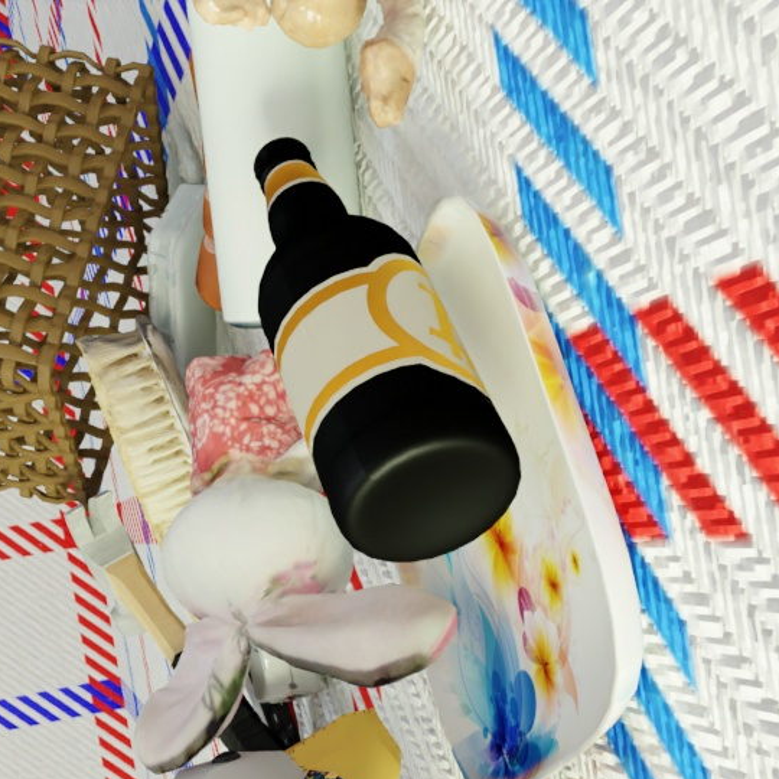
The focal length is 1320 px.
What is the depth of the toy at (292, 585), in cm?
55.8
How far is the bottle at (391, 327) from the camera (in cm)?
45.3
